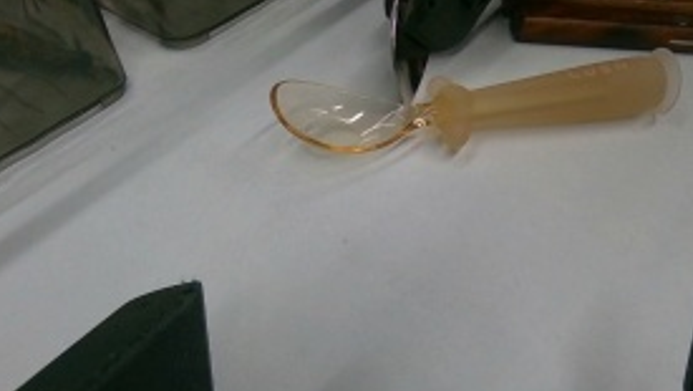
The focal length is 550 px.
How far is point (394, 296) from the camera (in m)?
0.141
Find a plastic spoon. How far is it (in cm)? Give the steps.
Pixel: (626, 89)
Edges: (283, 123), (679, 89)
Span in pixels = √((679 - 283)² + (123 - 89)²) = 397 px
Physical span ≈ 12.8 cm
Distance from the camera = focal length · physical span / span in pixels = 550 · 12.8 / 397 = 17.7 cm
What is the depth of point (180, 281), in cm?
14.1
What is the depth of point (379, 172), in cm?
16.6
